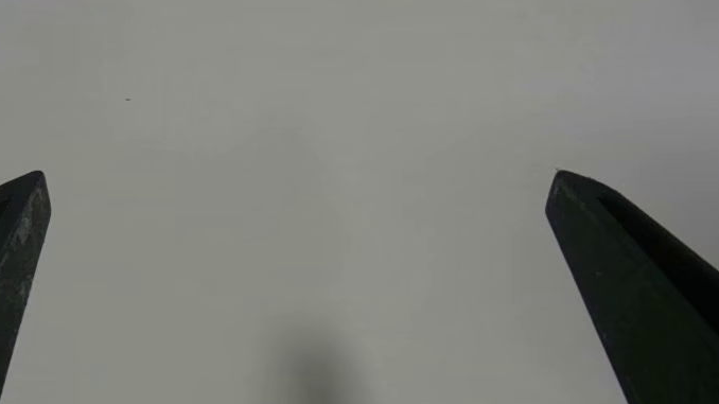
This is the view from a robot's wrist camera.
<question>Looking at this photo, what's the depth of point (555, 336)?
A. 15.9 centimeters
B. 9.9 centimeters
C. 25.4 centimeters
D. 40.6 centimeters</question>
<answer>C</answer>
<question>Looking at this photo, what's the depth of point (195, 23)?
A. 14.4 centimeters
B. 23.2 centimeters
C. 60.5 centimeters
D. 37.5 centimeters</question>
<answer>D</answer>
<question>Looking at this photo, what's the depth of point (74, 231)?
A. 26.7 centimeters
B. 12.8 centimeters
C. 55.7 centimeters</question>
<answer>A</answer>
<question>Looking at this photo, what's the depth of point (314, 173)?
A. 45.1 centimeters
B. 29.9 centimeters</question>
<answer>B</answer>
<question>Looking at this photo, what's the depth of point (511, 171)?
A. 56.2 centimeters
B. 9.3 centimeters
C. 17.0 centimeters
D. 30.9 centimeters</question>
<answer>D</answer>
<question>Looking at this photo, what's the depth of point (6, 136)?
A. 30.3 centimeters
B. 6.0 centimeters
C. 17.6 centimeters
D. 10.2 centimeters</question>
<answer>A</answer>
